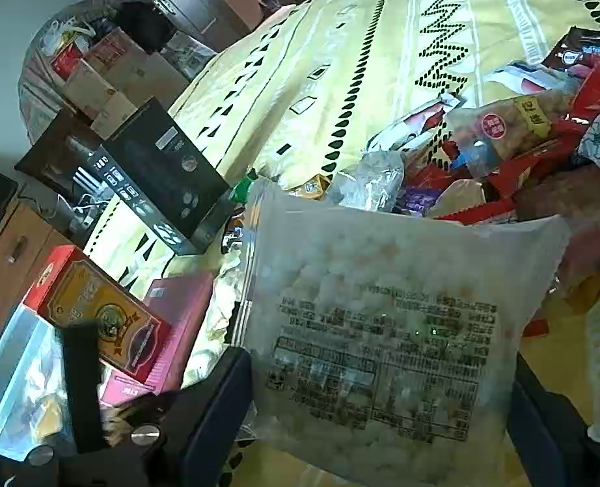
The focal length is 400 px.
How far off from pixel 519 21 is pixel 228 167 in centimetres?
46.0

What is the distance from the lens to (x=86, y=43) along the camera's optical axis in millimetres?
1735

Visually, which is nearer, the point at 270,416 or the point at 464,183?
the point at 270,416

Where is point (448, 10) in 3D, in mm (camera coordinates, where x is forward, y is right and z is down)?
(497, 207, -355)

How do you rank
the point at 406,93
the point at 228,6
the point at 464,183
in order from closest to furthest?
the point at 464,183
the point at 406,93
the point at 228,6

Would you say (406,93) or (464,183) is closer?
(464,183)

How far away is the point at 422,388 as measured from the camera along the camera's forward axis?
95 mm

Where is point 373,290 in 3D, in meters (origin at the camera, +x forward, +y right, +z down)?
(0.106, 0.020, 0.013)

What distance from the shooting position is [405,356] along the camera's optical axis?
9.9 centimetres

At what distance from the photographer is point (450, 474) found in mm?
90

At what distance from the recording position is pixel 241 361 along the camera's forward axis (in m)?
0.110

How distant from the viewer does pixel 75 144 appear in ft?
5.962

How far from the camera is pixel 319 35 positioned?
0.772 meters

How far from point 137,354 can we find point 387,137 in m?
0.337

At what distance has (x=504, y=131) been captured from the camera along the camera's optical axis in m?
0.215

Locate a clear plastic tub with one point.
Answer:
[11, 384]

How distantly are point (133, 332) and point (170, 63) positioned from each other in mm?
2017

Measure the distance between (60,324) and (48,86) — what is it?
2.077 m
